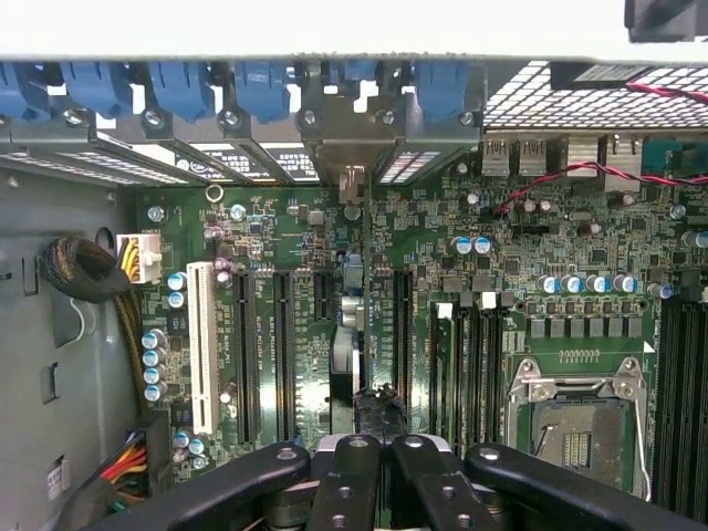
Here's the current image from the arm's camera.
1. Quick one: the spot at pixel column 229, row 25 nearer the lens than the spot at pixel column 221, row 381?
Yes
